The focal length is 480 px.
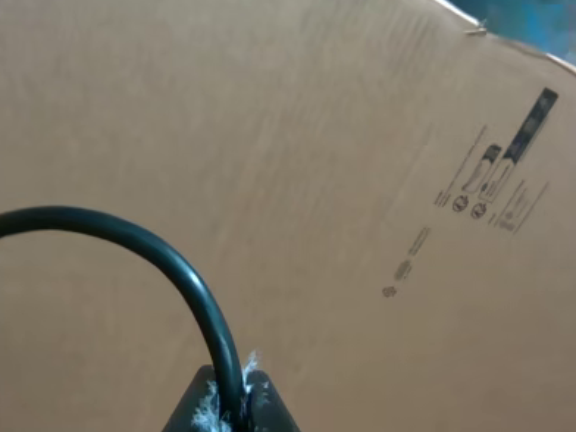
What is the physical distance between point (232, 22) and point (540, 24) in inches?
46.53

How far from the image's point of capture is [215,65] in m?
0.310

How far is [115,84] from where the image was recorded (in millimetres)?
293

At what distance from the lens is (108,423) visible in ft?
1.300

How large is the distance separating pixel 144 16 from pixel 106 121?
6.9 centimetres

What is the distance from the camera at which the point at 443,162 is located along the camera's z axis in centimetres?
41.4

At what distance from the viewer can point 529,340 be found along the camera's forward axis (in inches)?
22.42

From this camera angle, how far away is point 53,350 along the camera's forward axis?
13.70 inches

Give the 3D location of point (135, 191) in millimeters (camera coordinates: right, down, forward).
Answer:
(-107, -17, 326)

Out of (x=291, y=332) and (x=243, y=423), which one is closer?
(x=243, y=423)

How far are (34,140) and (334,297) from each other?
277mm

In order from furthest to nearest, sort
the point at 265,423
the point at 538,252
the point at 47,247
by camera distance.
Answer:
1. the point at 538,252
2. the point at 47,247
3. the point at 265,423

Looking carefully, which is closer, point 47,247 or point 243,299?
point 47,247

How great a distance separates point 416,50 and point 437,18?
25 mm

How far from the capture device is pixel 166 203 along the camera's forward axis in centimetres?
33.8

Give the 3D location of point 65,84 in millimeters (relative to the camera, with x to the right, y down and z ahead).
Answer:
(-138, -81, 283)

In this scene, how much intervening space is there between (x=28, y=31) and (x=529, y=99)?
382 millimetres

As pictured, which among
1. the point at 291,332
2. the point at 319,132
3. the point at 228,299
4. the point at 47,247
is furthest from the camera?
the point at 291,332

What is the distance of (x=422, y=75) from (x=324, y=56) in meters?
0.084

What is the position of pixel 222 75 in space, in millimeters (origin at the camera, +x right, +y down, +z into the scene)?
(-44, -93, 315)

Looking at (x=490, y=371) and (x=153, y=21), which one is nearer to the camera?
(x=153, y=21)

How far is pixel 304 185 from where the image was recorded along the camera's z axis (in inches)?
14.73

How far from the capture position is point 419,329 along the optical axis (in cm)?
49.7
